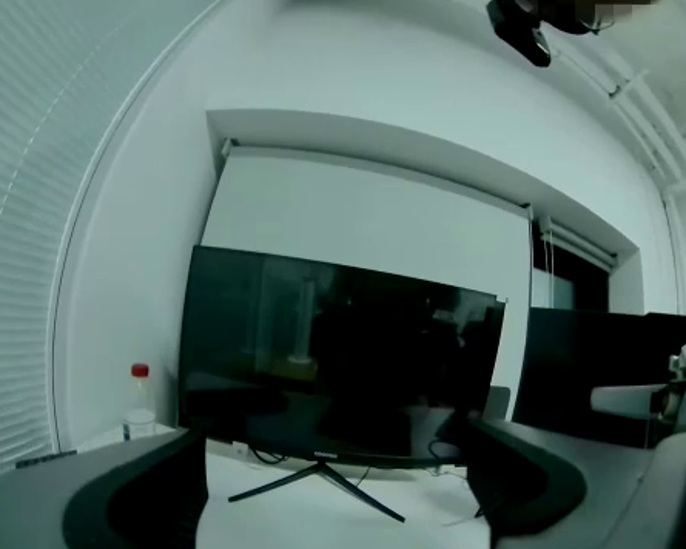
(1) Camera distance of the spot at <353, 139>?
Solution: 31.1 in.
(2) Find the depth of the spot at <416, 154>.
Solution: 31.7 in.
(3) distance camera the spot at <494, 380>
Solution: 27.9 in.
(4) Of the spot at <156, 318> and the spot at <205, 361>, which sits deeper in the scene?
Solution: The spot at <156, 318>.
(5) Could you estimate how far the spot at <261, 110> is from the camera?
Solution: 27.5 in.
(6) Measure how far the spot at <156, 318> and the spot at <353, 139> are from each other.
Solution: 34.2 in.
